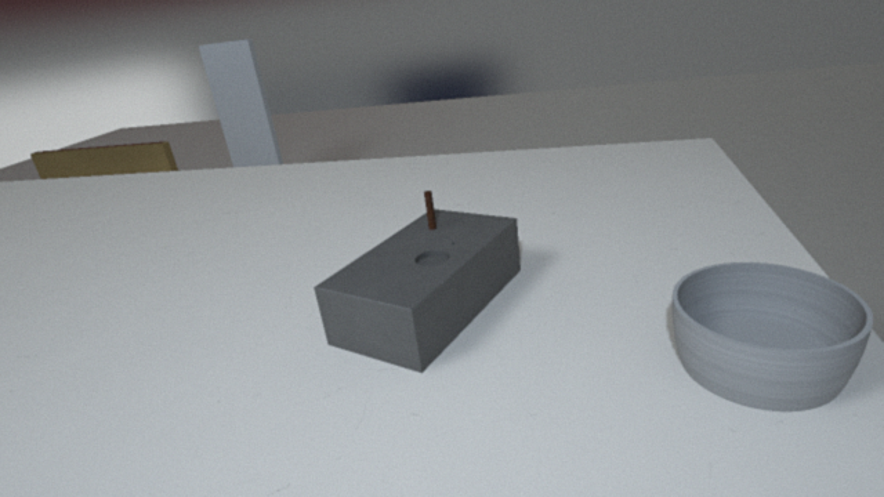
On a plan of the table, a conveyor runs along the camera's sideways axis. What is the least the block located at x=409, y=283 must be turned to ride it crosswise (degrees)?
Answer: Approx. 35 deg.
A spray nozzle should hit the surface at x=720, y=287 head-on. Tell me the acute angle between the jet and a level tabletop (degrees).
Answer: Approx. 6 deg.
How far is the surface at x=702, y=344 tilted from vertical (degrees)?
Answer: Approx. 3 deg.
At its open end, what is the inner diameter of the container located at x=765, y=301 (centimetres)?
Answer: Approx. 9.6 centimetres.
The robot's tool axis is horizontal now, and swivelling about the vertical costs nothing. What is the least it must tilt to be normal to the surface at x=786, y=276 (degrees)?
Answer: Approx. 3 deg.
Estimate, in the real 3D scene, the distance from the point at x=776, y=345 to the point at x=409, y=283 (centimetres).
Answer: Approx. 24.0 centimetres.
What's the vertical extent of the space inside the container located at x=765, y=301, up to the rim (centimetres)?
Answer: Approx. 3.9 centimetres.
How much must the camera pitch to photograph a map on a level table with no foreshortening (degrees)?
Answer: Approx. 65 deg.
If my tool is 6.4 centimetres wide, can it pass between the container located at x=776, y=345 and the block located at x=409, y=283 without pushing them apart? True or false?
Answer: True.
